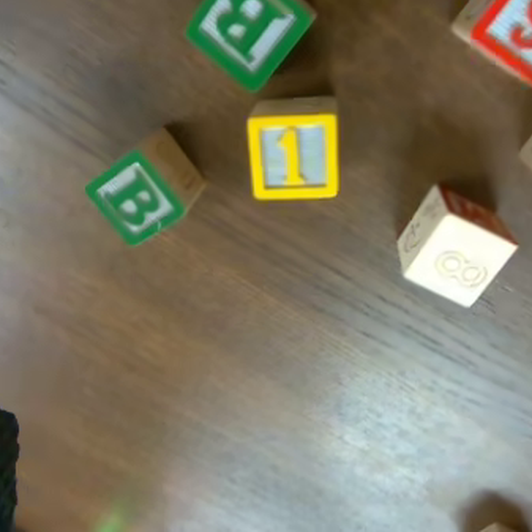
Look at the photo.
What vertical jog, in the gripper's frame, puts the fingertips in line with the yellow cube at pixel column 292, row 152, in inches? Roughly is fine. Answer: 1 in up
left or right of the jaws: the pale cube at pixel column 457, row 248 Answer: right
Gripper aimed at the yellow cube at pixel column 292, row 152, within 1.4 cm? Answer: no
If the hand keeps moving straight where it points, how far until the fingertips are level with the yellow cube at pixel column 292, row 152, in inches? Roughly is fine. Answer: 4 in
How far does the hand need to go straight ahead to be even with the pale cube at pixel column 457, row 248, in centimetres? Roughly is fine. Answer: 10 cm
